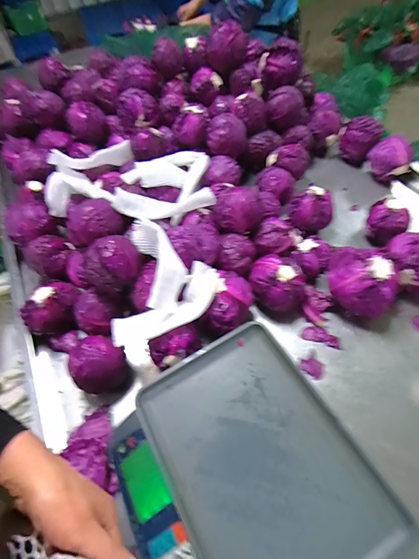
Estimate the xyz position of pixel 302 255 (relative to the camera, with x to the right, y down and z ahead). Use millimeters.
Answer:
(202, -52, 664)

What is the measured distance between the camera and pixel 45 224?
743 millimetres

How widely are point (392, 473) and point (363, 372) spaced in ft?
0.542

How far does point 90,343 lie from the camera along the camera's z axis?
1.807 ft

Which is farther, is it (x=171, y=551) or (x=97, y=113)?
(x=97, y=113)

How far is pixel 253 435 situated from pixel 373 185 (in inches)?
29.53

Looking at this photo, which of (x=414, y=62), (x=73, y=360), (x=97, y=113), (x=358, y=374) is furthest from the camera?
(x=414, y=62)

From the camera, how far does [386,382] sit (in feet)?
1.878

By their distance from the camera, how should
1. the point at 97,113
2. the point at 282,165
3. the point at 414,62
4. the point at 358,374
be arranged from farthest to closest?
the point at 414,62
the point at 97,113
the point at 282,165
the point at 358,374

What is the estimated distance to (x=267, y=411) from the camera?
1.477ft

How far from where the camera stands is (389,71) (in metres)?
2.084

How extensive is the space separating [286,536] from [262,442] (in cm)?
10.3

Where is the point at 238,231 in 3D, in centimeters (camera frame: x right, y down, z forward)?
(6.4, -10.7, 67.9)

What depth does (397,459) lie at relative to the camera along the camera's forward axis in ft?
1.630

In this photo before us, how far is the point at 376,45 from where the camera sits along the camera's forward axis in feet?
6.552

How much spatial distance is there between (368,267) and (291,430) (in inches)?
13.15

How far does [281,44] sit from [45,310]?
2.779ft

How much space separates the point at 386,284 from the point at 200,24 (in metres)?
1.225

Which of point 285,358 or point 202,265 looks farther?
point 202,265

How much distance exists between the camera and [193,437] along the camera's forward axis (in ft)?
1.445

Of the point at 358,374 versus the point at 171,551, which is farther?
the point at 358,374

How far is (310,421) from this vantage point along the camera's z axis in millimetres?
429

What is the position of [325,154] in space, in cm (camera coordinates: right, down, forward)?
(36.1, -38.8, 94.9)
